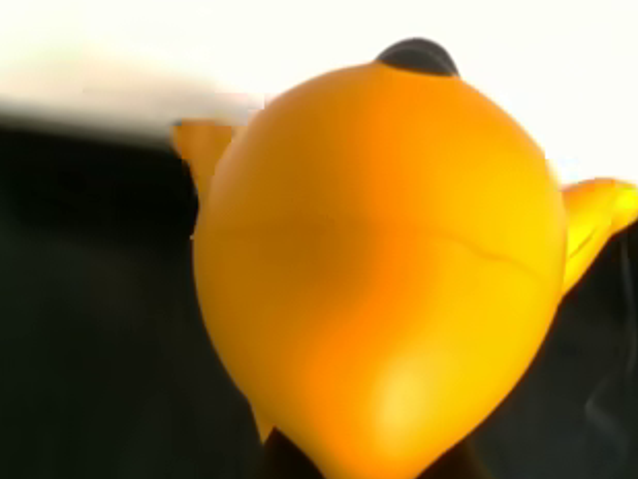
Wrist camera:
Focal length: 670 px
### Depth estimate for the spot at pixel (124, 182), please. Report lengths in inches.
14.8 in.

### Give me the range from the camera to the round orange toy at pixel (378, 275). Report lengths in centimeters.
7.1 cm.

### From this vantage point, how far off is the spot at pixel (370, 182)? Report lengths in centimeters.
7.4 cm.

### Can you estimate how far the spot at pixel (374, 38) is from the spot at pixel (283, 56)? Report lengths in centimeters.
4.0 cm.

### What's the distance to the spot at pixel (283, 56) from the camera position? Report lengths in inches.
11.2 in.

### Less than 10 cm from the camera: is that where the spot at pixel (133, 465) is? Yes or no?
No.

